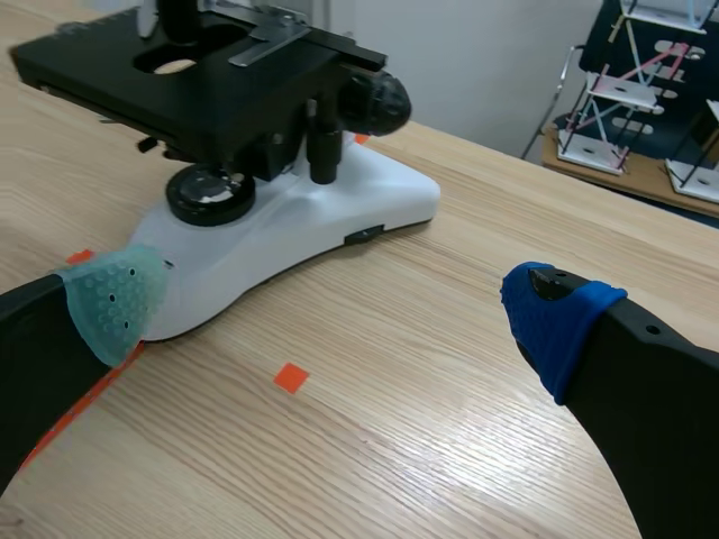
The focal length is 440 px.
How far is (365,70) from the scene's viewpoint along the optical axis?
27.3 cm

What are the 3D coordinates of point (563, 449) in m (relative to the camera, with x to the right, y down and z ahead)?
(0.138, 0.128, 0.305)

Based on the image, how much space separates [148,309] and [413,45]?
132.2cm

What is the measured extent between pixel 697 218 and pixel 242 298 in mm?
1154

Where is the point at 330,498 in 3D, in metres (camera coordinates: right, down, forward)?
(-0.022, 0.142, 0.269)

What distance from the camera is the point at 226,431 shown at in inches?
11.39

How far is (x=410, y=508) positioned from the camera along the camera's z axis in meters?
0.270

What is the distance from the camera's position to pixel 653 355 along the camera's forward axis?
0.072m

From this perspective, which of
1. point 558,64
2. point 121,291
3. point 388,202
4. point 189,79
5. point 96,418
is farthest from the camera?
point 558,64

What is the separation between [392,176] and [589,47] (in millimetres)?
960

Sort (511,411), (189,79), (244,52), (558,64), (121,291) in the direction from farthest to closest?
1. (558,64)
2. (511,411)
3. (244,52)
4. (189,79)
5. (121,291)

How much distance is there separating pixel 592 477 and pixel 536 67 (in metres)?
1.298

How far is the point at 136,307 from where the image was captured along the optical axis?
10.4 cm

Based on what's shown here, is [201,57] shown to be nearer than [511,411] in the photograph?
Yes

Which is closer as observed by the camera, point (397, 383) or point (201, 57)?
point (201, 57)

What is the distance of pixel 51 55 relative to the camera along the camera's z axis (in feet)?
0.744

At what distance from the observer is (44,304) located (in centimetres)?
8.1

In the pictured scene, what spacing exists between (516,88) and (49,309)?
1476mm

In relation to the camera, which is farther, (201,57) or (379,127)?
(379,127)

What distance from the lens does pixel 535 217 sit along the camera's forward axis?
0.472m

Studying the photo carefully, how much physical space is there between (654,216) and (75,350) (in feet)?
1.853

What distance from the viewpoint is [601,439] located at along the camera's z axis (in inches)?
3.41

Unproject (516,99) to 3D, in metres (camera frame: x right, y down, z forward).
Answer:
(0.469, -0.528, 1.372)
